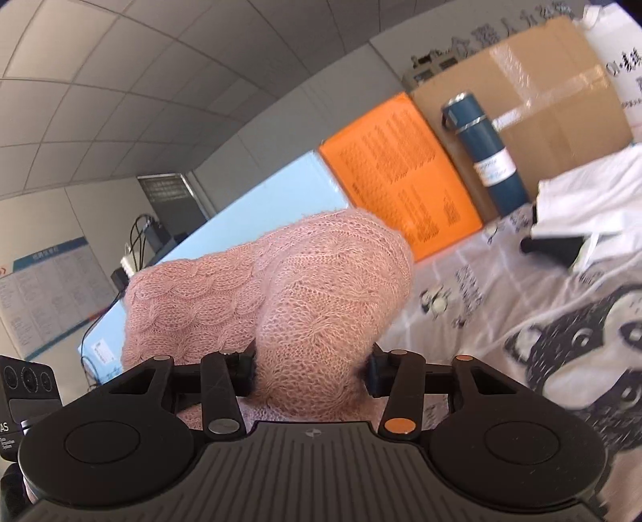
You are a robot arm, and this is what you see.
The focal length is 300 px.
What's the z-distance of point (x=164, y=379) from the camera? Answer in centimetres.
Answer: Maybe 7cm.
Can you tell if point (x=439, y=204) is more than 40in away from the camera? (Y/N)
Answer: N
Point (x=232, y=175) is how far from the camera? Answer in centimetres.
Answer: Approximately 443cm.
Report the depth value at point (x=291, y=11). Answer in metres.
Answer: Maybe 2.03m.
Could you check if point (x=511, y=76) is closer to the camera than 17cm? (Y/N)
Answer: N
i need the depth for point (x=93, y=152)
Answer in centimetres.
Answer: Its depth is about 222cm.
